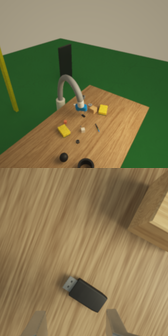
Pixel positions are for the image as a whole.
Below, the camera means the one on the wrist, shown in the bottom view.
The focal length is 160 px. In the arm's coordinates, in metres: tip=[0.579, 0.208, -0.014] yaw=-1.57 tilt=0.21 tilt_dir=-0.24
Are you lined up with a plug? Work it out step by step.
Plug: at (85, 293)
Going straight down, the gripper lands at: (76, 301)
Error right in the image ≈ 0.009 m
Error up in the image ≈ 0.010 m
Image right, in the arm's axes = (cos(yaw), sin(yaw)) = (cos(-1.57), sin(-1.57)) = (0.001, -1.000)
Image up, in the arm's axes = (-sin(yaw), cos(yaw)) = (1.000, 0.001)
Move = error right × image right + error up × image up = 0.009 × (0.001, -1.000) + 0.010 × (1.000, 0.001) = (0.010, -0.009) m
Target = tip + move = (0.579, 0.208) + (0.010, -0.009) = (0.589, 0.199) m
Length of the move = √(0.010² + (-0.009)²) = 0.013 m
Lined up (within 0.02 m)? 0.013 < 0.02, so yes
